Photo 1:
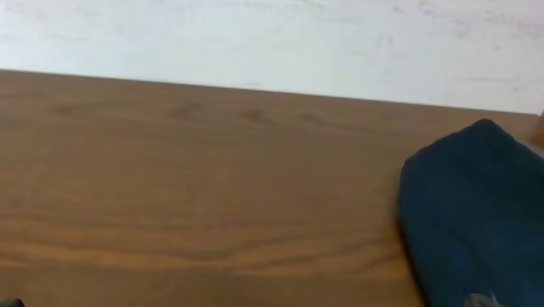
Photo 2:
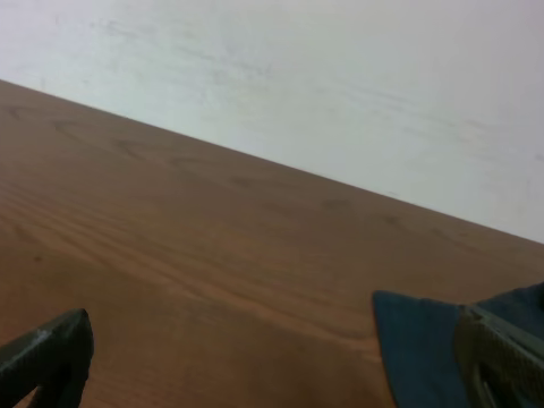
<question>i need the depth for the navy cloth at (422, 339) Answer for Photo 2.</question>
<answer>Roughly 13.8 in</answer>
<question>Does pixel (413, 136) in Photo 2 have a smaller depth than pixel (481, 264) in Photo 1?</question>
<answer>Nope</answer>
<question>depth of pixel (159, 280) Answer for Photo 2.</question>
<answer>Roughly 13.3 in</answer>
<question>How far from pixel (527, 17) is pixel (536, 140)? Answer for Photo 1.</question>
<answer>Roughly 6.6 in</answer>
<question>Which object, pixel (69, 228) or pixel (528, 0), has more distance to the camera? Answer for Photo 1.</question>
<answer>Pixel (528, 0)</answer>
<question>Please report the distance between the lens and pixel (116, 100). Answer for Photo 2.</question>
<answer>Roughly 25.2 in</answer>
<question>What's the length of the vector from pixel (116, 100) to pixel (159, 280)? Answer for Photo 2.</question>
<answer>Roughly 16.9 in</answer>
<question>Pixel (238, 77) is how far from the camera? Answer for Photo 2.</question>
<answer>Roughly 22.8 in</answer>
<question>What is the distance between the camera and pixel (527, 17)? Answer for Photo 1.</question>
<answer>Roughly 24.8 in</answer>
